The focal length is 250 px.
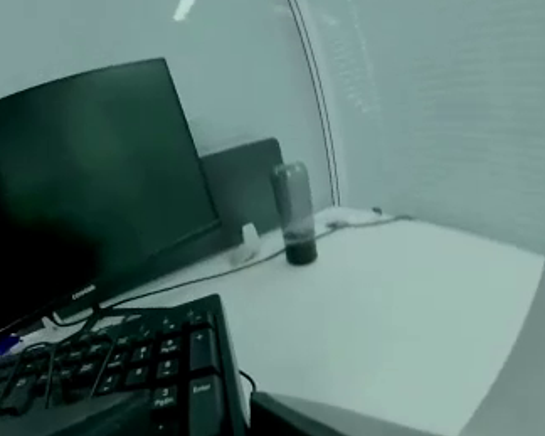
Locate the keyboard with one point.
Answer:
(158, 377)

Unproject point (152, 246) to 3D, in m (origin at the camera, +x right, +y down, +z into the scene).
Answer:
(-0.221, 0.049, 0.434)

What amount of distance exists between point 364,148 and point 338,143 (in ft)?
0.317

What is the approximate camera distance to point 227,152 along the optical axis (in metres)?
0.617

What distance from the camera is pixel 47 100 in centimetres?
30.0

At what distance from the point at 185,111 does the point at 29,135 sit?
37.3 centimetres

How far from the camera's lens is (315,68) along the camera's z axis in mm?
785

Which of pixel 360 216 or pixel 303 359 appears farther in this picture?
pixel 360 216

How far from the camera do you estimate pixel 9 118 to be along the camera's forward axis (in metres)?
0.257

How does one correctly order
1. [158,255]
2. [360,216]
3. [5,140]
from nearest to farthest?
[5,140], [158,255], [360,216]

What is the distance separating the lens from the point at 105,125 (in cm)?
37.1

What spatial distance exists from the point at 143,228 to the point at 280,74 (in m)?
0.595

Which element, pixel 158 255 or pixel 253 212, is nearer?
pixel 158 255

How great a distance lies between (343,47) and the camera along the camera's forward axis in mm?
697

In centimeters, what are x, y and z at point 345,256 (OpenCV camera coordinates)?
(15.7, 7.9, 55.1)

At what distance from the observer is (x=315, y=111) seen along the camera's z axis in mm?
823

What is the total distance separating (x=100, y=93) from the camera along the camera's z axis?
36.2 centimetres

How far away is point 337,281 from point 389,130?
464mm
